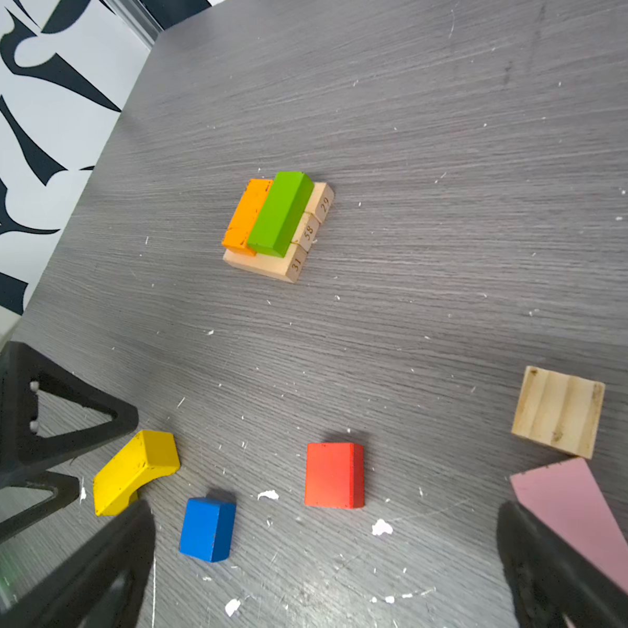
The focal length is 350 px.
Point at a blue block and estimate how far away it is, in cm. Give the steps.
Location: (208, 524)
Endpoints: (182, 525), (232, 534)
Apparent size = sqrt((232 - 182)**2 + (534 - 525)**2) = 51 px
True size ~ 3.3 cm
Distance from the camera = focal length * true size / apparent size = 350 * 3.3 / 51 = 22.6 cm
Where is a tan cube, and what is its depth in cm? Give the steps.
Location: (557, 417)
Endpoints: (550, 446), (567, 375)
Apparent size = sqrt((567 - 550)**2 + (446 - 375)**2) = 73 px
True size ~ 2.9 cm
Distance from the camera = focal length * true size / apparent size = 350 * 2.9 / 73 = 13.9 cm
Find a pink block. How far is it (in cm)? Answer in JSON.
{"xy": [557, 491], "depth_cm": 13.9}
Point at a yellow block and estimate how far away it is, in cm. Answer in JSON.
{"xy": [145, 461], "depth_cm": 25.0}
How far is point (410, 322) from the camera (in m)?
0.209
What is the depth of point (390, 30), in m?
0.307
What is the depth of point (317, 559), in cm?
19.3
